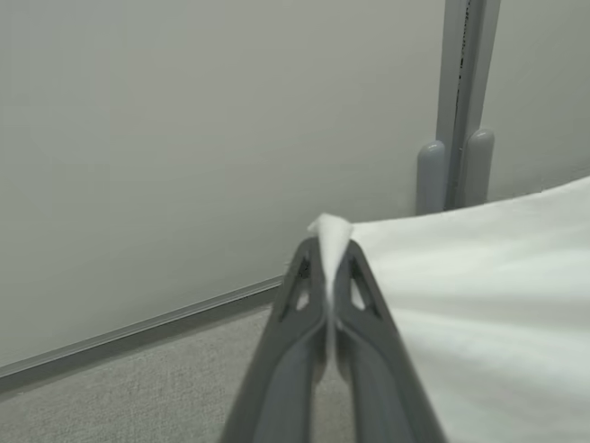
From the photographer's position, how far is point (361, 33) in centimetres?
44.9

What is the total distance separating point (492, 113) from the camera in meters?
0.55

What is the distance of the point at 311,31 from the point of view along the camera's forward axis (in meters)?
0.44

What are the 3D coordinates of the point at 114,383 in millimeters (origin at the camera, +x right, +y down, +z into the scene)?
(-106, 96, 268)

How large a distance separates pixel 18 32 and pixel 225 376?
33.5 cm

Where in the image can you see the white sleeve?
(556, 309)

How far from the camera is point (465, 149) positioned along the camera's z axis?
573 millimetres

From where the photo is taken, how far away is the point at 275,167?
526mm

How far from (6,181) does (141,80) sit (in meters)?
0.17

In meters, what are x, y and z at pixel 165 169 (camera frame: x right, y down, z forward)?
(-0.140, -0.056, 0.492)

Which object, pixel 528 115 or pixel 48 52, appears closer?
pixel 48 52

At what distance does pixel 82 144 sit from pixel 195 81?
0.13 metres

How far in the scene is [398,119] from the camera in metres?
0.53

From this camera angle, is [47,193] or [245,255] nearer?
[47,193]

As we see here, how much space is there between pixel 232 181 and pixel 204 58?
5.77 inches

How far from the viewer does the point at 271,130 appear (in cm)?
49.4

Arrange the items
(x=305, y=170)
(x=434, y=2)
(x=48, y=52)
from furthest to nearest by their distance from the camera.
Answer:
(x=305, y=170) → (x=434, y=2) → (x=48, y=52)

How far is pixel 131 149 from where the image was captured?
18.45 inches
